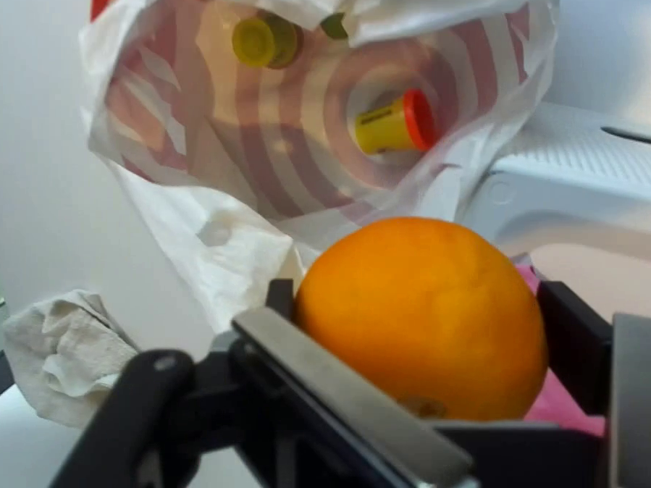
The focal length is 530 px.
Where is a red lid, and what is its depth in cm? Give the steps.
Pixel: (420, 120)
Opposite edges: (412, 89), (426, 150)
Size in pixels = √((426 - 412)² + (150 - 89)²) = 63 px
True size ≈ 5.1 cm
Depth = focal length · true size / size in pixels = 530 · 5.1 / 63 = 42.9 cm
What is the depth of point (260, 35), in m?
0.43
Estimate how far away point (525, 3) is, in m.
0.31
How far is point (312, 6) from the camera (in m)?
0.35
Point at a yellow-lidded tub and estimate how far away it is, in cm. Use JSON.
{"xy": [266, 42], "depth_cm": 42.9}
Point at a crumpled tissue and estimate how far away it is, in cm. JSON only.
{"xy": [69, 358], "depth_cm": 68.6}
